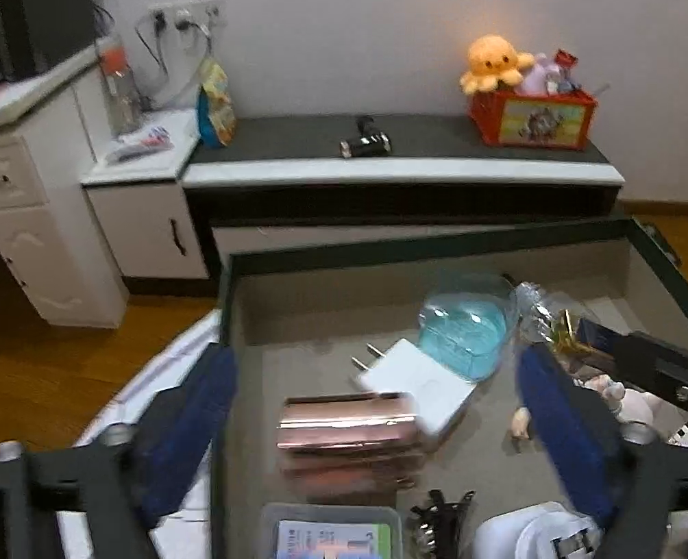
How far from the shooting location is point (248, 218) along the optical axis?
41.80 inches

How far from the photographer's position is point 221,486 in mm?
154

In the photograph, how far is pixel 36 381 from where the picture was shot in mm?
1003

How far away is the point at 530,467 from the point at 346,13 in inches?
46.17

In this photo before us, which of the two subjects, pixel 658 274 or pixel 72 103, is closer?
pixel 658 274

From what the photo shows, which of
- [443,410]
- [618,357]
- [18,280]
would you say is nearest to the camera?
[618,357]

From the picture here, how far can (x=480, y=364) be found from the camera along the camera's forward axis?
22.9 centimetres

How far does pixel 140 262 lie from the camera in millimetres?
1152

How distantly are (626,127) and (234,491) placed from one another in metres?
1.63

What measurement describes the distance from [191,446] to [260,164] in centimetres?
99.5

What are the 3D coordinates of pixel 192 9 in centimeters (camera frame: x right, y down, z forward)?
(-45.0, -75.2, 97.0)

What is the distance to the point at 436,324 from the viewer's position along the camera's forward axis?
22.8 centimetres

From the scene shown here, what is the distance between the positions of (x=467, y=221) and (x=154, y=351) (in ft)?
3.04

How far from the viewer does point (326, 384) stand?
235 mm

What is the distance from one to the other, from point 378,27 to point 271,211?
60.2 cm

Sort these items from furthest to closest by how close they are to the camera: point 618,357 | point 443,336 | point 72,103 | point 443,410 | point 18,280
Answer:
point 18,280 > point 72,103 > point 443,336 > point 443,410 > point 618,357

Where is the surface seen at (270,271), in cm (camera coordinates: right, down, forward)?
(-4.3, -0.4, 24.3)

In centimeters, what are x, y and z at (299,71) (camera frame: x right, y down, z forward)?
(-14.0, -60.6, 113.3)

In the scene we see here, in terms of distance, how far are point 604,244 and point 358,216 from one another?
80.3 cm

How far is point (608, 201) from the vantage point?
3.335ft

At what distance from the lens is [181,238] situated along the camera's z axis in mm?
1087

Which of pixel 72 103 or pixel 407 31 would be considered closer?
pixel 72 103
